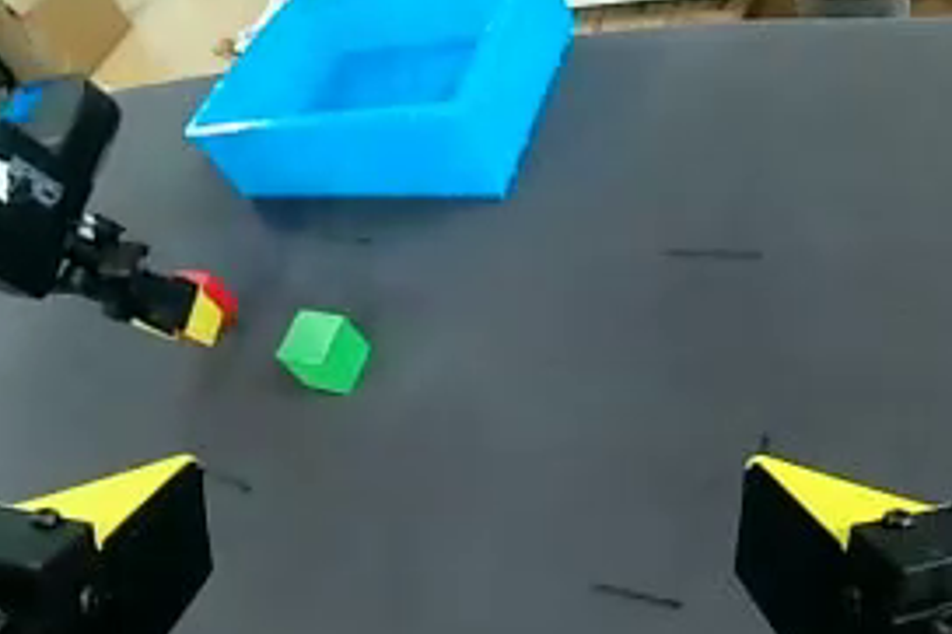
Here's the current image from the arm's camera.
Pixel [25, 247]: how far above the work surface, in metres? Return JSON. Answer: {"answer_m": 0.149}
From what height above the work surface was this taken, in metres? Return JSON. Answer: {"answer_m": 0.272}
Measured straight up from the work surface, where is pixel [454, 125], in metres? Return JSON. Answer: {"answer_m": 0.059}
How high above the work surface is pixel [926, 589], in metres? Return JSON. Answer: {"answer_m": 0.188}
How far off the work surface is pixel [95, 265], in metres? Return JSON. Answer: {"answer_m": 0.114}
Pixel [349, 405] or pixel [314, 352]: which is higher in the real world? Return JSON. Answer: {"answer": "pixel [314, 352]"}
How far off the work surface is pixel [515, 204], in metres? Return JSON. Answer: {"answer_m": 0.000}
